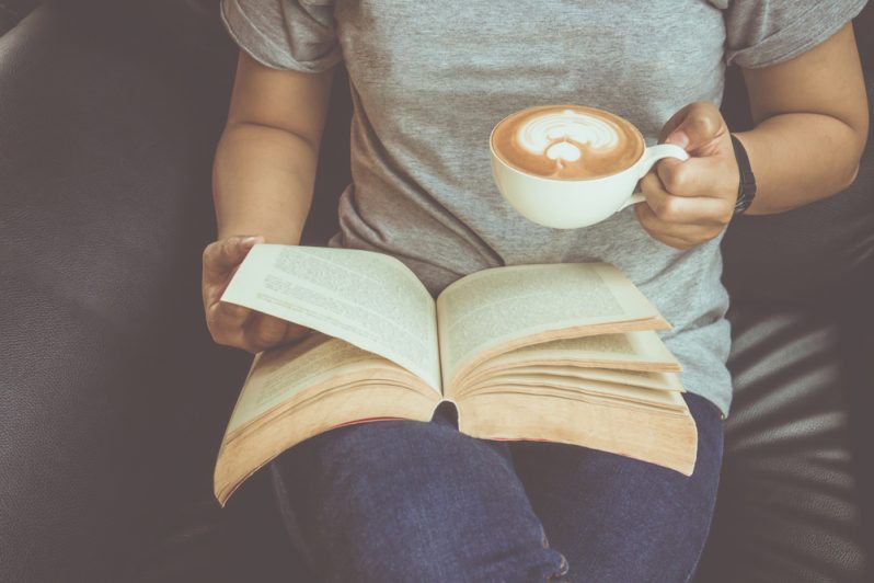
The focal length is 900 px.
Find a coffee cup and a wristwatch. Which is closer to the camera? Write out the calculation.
Coffee cup: at (570, 164), depth: about 54.0 cm
Wristwatch: at (745, 178), depth: about 61.0 cm
Compare the depths: 54.0 < 61.0
Closer: coffee cup
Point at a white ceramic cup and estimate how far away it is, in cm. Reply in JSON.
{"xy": [576, 193], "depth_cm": 52.5}
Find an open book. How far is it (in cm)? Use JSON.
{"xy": [455, 356], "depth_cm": 59.5}
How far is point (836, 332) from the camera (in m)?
0.838
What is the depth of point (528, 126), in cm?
56.3
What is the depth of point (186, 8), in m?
0.823
